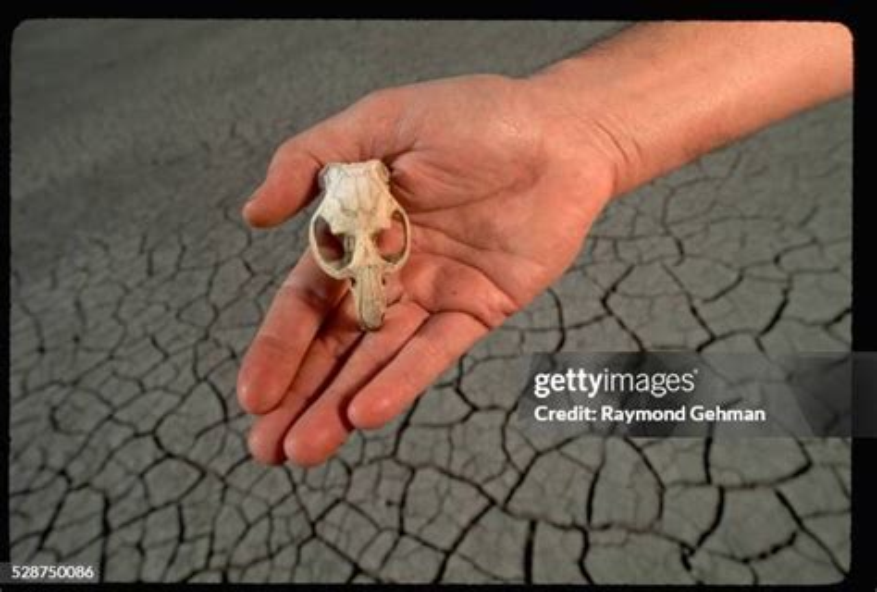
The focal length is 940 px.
Measured from the camera, the small animal skull @ (359, 232) is 13 in away.
Taking point (742, 100) as the reference, point (587, 271) is farther away by 4 in.
Relative to the camera, point (493, 372) sits at a depth of 17 in.
Taking depth into account, point (587, 271) and the small animal skull @ (359, 232) are 7 in apart.
